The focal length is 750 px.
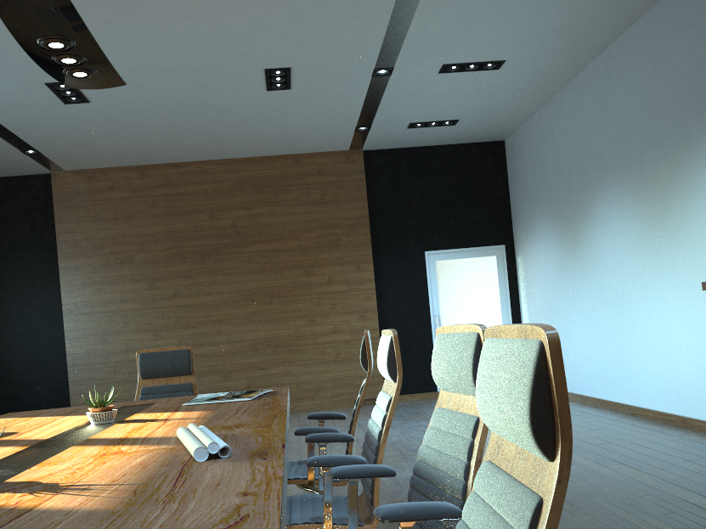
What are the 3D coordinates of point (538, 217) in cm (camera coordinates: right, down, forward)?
(246, -61, 1011)

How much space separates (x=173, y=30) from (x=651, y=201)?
4481mm

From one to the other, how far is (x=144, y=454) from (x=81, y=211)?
8.98 meters

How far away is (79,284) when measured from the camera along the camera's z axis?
10.6m

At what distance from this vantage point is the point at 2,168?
10.2m

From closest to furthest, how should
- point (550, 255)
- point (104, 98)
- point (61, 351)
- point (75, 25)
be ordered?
1. point (75, 25)
2. point (104, 98)
3. point (550, 255)
4. point (61, 351)

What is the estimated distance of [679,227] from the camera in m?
6.55

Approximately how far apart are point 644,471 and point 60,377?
27.0ft

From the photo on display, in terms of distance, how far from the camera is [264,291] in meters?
10.8

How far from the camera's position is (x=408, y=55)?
744 cm

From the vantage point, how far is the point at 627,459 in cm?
543

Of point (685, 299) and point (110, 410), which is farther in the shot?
point (685, 299)

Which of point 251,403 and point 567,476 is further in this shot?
point 251,403

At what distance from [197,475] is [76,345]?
365 inches

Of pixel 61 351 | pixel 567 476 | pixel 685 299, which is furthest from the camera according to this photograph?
pixel 61 351

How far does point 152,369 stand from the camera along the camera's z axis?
5.21m

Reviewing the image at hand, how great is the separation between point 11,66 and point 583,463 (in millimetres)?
5847

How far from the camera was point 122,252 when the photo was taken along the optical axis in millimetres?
10646

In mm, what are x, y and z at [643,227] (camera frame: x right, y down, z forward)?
(2746, -349, 7188)

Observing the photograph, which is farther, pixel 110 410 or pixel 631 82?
pixel 631 82

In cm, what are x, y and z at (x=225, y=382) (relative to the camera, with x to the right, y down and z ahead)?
(-181, 168, 1059)

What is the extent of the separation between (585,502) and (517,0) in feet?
13.5

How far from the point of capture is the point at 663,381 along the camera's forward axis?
697cm
